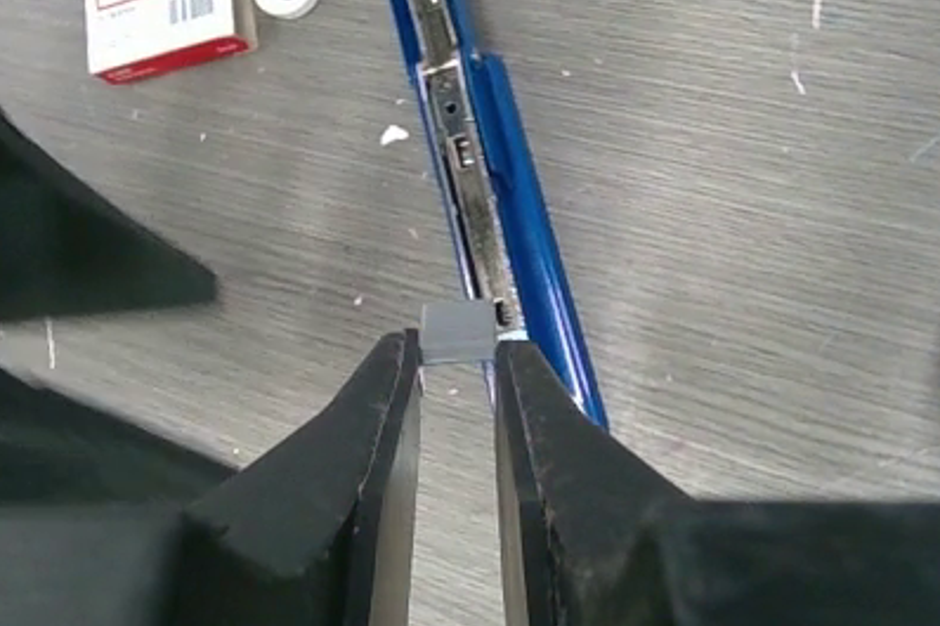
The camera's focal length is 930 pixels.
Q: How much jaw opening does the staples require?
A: 14 millimeters
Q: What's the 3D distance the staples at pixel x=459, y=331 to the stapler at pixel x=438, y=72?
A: 178 millimeters
